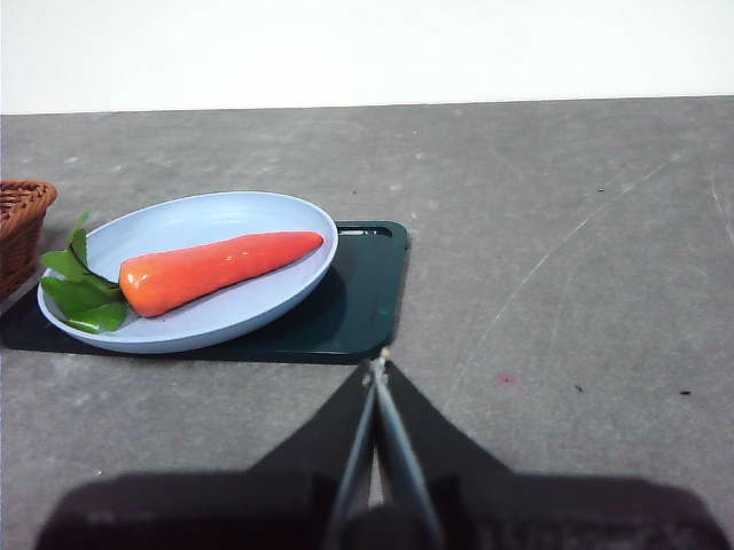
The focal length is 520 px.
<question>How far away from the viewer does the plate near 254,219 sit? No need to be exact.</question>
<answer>17in</answer>
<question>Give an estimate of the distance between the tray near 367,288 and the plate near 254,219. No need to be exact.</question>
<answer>5in</answer>
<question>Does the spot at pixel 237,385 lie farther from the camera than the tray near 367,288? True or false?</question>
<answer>false</answer>
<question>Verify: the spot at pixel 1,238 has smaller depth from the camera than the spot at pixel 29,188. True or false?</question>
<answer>true</answer>
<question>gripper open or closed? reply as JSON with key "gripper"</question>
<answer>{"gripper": "closed"}</answer>
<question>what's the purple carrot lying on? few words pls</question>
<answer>Carrot's orange-red, not purple; on a plate</answer>
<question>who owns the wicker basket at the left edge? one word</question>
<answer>Unknown</answer>
